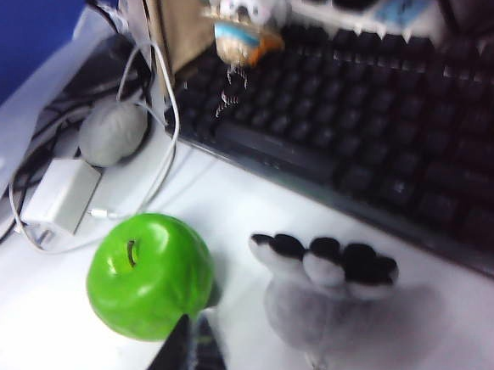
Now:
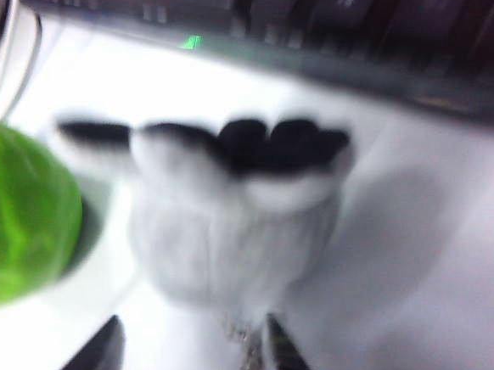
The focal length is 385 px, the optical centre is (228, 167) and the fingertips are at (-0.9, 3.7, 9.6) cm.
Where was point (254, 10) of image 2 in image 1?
[343, 182]
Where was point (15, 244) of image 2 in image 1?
[192, 297]
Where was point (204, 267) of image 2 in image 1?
[323, 324]
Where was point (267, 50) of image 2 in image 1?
[345, 202]
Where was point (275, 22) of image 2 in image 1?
[354, 190]
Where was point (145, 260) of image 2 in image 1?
[285, 316]
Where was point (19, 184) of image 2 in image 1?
[198, 261]
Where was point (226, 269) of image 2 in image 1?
[334, 327]
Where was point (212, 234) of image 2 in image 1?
[328, 307]
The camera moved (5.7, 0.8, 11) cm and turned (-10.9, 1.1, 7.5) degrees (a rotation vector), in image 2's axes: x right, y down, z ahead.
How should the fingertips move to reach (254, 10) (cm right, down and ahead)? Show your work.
Same point in image 1: (343, 182)
Lens distortion: small
Without the rotation = (343, 182) rotated by (10.9, -1.1, -7.5) degrees = (333, 94)
Disparity in y = 94 - 10 = 84 px
Pixels from centre = 94 - 167 = -73 px
Depth = (focal length × move down - pixels from centre × move ahead) / disparity = (385 × 0.8 - (-73) × 11) / 84 = (308 - (-803)) / 84 = 1111 / 84 = 13.2 cm
Right of the camera = (x - centre x) × depth / focal length = (254 - 228) × 13.2 / 385 = 0.9 cm
Down from the camera = (y - centre y) × depth / focal length = (10 - 167) × 13.2 / 385 = -5.4 cm
From the fingertips = (right, down, depth) - fingertips = (0.9, -5.4, 13.2) - (-0.9, 3.7, 9.6) = (1.8, -9.1, 3.6) cm
Between the fingers? no
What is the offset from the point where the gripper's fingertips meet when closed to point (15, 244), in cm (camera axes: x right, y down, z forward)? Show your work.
Same point in image 1: (192, 297)
Lens distortion: small
Without the rotation = (192, 297) rotated by (10.9, -1.1, -7.5) degrees = (198, 224)
Disparity in x = 198 - 15 = 183 px
Pixels from centre = 198 - 228 = -30 px
Depth = (focal length × move right - pixels from centre × move ahead) / disparity = (385 × 5.7 - (-30) × 11) / 183 = (2194.5 - (-330)) / 183 = 2524.5 / 183 = 13.8 cm
Right of the camera = (x - centre x) × depth / focal length = (15 - 228) × 13.8 / 385 = -7.6 cm
Down from the camera = (y - centre y) × depth / focal length = (244 - 167) × 13.8 / 385 = 2.8 cm
From the fingertips = (right, down, depth) - fingertips = (-7.6, 2.8, 13.8) - (-0.9, 3.7, 9.6) = (-6.7, -0.9, 4.2) cm
Between the fingers? no
